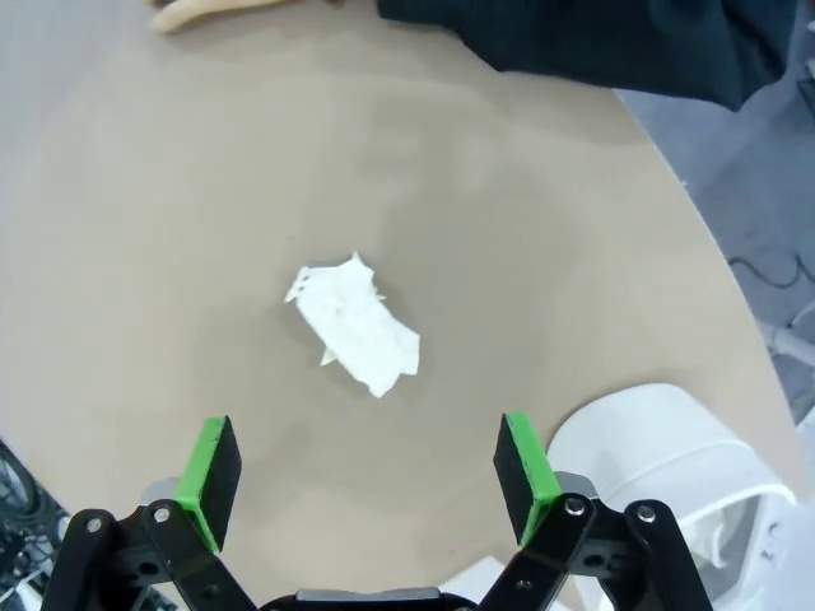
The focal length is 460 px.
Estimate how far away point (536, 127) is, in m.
0.256
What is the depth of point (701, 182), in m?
1.093
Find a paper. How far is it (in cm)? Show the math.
Location: (338, 302)
Edges: (311, 267), (394, 384)
Size in the image = √((394 − 311)² + (384 − 267)²) = 143 px
Actual size ≈ 8.6 cm
Distance from the camera = focal length × actual size ÷ size in the image = 460 × 8.6 ÷ 143 = 27.7 cm
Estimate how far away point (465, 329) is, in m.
0.291
